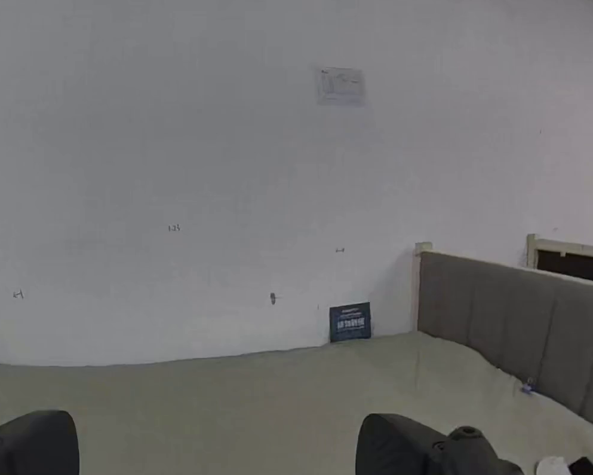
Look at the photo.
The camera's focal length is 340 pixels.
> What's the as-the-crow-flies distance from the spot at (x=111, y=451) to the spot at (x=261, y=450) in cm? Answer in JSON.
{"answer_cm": 32.2}
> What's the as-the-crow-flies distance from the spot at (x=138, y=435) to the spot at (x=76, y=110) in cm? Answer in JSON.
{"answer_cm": 109.2}
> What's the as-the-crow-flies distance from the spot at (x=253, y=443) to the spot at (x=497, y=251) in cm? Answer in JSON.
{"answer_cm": 150.3}
